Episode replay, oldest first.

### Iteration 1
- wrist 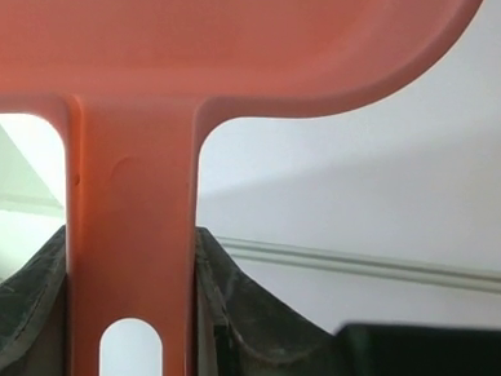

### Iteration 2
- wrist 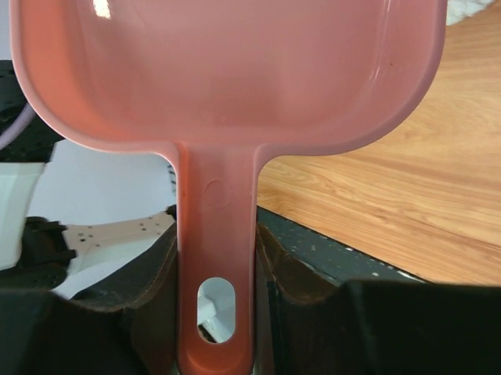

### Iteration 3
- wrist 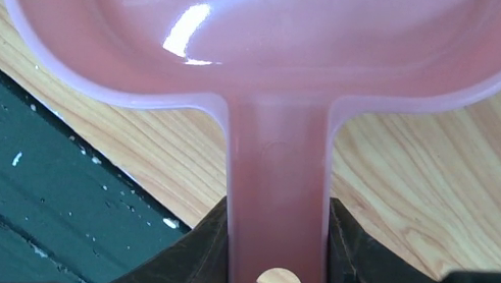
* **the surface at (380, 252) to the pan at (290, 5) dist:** 79mm
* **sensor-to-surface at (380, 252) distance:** 93mm
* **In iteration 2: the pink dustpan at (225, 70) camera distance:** 130mm
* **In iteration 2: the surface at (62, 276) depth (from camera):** 437mm
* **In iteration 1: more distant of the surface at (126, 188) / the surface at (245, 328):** The surface at (126, 188)
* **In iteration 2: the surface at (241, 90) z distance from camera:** 131mm
